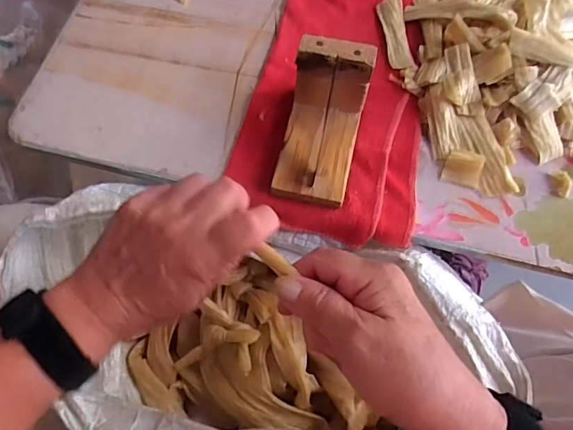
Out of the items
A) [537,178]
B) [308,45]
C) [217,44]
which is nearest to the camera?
[308,45]

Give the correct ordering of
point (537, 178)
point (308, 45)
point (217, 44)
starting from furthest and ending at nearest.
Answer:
point (217, 44), point (537, 178), point (308, 45)

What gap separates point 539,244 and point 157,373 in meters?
0.347

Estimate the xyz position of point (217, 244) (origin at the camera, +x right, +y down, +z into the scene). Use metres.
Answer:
(-0.041, 0.018, 0.271)

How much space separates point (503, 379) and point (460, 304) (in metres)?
0.065

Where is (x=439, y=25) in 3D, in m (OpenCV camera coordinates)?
(0.148, -0.184, 0.435)

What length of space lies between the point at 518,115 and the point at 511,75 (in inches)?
1.46

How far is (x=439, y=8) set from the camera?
0.432 meters

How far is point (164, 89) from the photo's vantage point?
1.396ft

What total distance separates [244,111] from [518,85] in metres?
0.246

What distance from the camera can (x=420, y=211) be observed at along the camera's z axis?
0.382m

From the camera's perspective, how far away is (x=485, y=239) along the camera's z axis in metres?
0.373

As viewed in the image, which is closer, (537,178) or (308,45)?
(308,45)

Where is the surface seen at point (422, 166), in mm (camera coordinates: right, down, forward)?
(120, -43, 396)

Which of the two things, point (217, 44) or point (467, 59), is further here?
point (217, 44)

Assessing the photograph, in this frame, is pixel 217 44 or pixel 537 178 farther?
pixel 217 44

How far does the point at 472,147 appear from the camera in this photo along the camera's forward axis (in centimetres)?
39.6

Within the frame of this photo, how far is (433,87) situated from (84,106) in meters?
0.322

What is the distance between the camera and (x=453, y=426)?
0.214 meters

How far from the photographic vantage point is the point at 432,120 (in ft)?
1.320

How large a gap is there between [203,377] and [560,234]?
13.14 inches

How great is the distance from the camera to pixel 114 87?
426mm

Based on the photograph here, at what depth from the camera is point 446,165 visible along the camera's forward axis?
1.282ft
